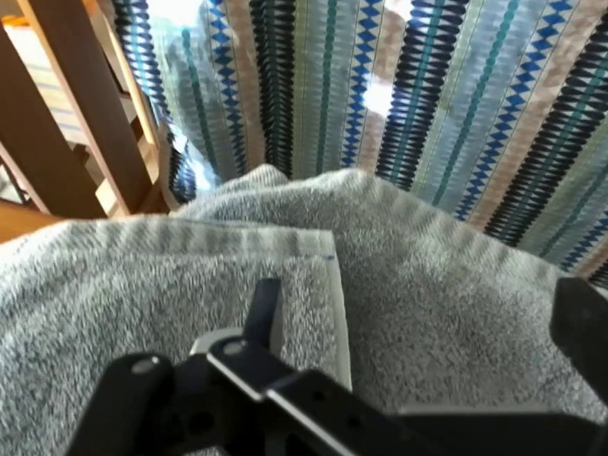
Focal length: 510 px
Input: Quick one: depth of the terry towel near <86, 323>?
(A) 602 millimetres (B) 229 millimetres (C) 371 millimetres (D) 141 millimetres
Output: B
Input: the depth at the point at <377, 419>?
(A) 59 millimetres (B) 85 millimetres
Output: B
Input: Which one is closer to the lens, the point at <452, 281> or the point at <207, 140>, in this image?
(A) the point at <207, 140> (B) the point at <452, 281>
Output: B
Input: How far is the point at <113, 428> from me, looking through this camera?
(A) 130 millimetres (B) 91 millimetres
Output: B
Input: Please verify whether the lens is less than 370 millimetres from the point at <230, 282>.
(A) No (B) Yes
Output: B
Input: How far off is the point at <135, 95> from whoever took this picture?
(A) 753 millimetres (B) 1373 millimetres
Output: B
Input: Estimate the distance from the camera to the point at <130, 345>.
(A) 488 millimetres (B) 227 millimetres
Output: B
